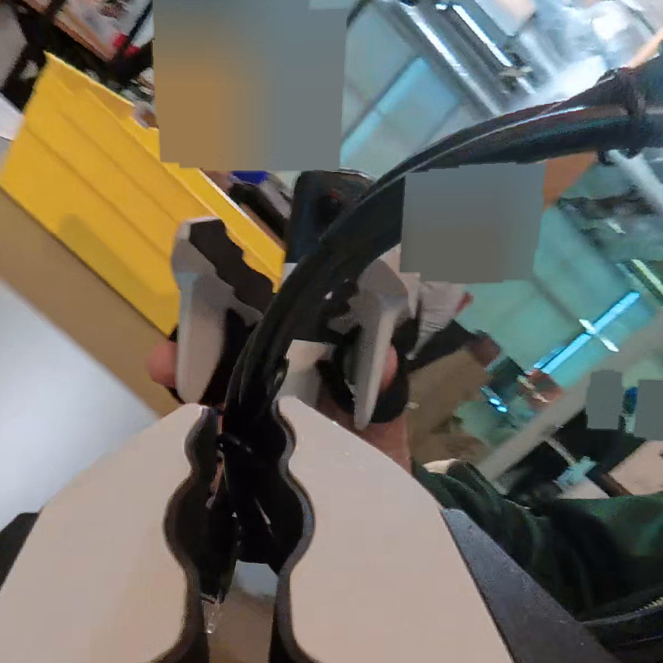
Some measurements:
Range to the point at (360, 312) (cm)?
23 centimetres.
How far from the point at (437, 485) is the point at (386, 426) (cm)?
14 centimetres.
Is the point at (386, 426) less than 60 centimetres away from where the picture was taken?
Yes.
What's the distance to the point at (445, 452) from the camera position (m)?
4.69 metres.
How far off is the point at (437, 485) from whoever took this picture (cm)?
38 centimetres.
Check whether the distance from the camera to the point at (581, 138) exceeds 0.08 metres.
Yes.
